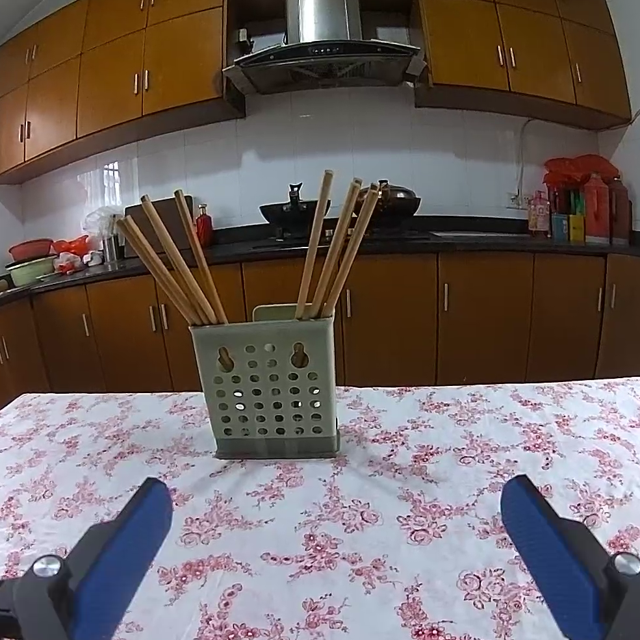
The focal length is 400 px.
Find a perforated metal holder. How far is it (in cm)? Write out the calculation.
Location: (272, 406)
Endpoints: (261, 306), (268, 458)
Span in the image = sqrt((268 - 261)^2 + (458 - 306)^2) = 152 px
True span ≈ 14.9 cm
Depth = focal length * true span / span in the image = 400 * 14.9 / 152 = 39.2 cm
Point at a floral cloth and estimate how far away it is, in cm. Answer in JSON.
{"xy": [347, 623], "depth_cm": 20.6}
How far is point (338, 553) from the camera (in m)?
0.26
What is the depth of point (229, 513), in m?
0.30
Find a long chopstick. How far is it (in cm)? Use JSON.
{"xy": [351, 192], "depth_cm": 26.6}
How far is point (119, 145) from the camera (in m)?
1.69
